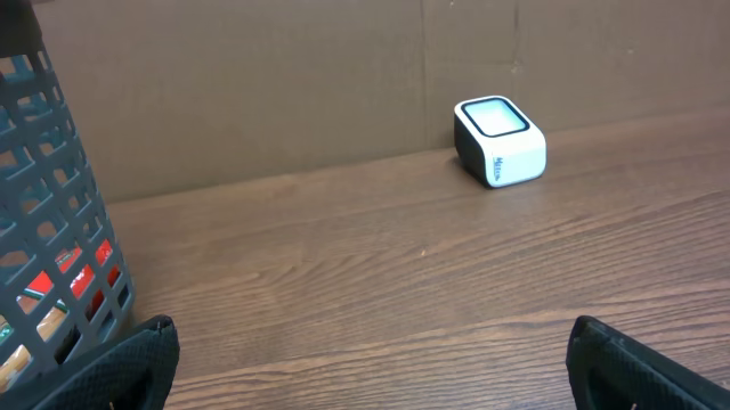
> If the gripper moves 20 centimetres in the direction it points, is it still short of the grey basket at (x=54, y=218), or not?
no
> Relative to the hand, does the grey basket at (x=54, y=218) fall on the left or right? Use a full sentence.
Measured against the claw, the grey basket at (x=54, y=218) lies left.
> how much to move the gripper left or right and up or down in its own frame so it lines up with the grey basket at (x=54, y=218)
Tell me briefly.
You'd move 19.9 centimetres to the left and 3.8 centimetres down.
